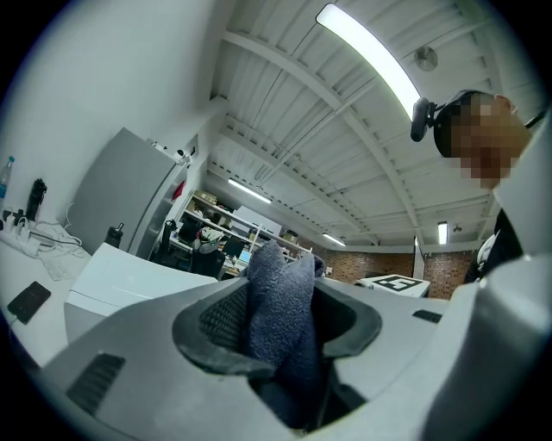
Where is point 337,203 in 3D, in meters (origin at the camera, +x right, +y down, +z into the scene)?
(1.485, -0.283, 2.987)

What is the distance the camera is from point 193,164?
5.691 ft

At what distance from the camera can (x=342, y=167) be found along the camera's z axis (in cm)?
198.1

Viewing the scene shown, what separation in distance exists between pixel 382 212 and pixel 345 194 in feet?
3.44

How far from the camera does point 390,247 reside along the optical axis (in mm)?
3427

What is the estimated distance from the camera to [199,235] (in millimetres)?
1393

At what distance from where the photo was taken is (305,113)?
55.68 inches

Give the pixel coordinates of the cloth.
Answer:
[276, 301]

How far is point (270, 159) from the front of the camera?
2312 mm

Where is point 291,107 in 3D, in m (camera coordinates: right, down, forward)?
(0.200, -1.404, 1.397)

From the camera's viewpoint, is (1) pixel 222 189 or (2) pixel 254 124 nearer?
(2) pixel 254 124

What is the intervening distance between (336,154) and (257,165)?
1.71 metres

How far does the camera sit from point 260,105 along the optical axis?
1496mm

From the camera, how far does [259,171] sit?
3.01 m

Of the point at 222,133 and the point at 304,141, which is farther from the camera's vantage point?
the point at 222,133

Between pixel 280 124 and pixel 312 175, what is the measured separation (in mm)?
1145

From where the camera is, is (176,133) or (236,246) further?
(236,246)

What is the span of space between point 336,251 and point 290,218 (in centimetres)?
254.5
